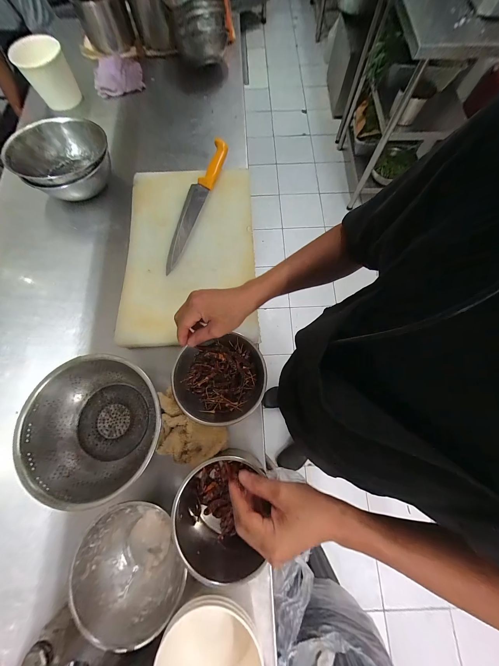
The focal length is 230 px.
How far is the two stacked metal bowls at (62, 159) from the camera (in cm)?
59.1
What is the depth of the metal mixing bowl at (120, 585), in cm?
36.5
